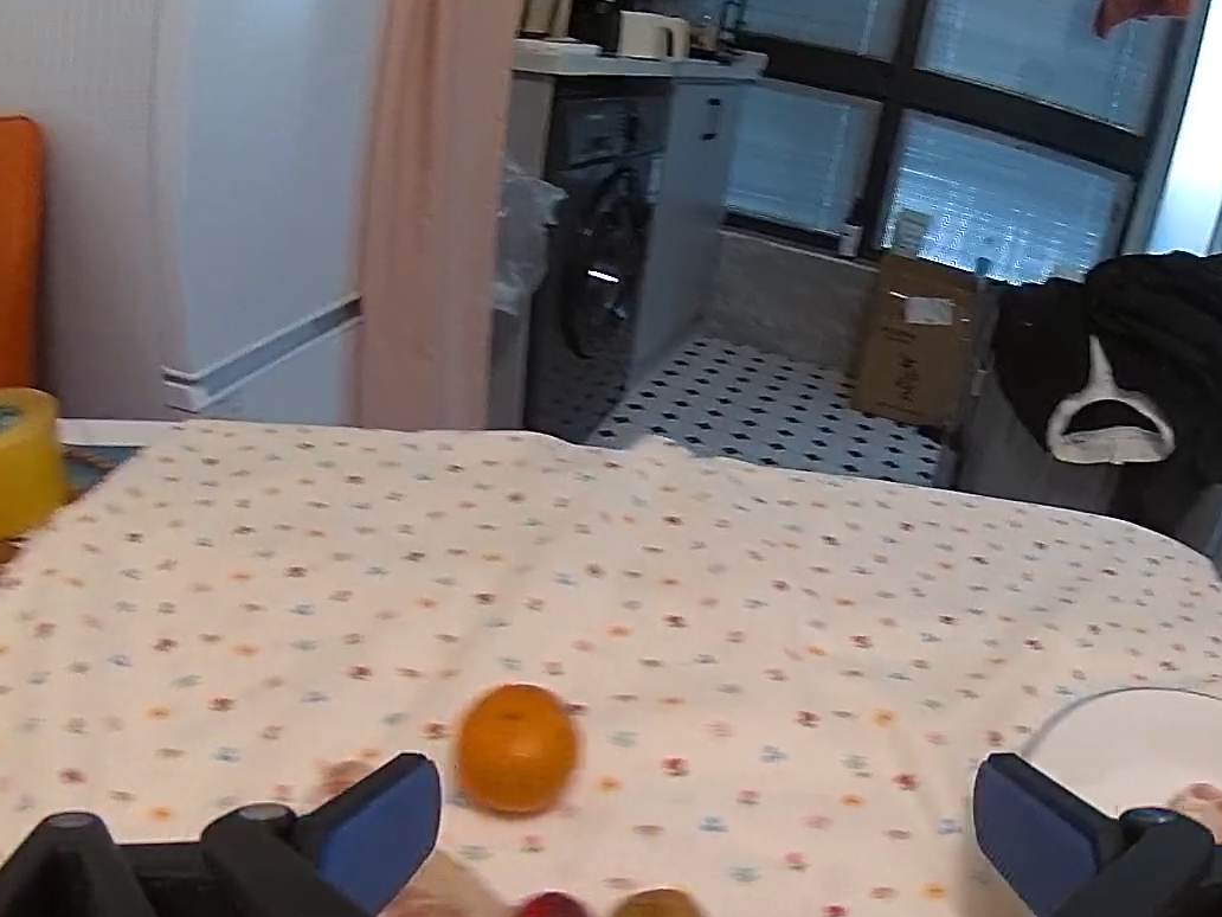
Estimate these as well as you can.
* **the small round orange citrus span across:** 0.04 m
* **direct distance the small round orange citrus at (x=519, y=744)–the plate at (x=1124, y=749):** 0.24 m
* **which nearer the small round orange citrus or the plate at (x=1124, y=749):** the small round orange citrus
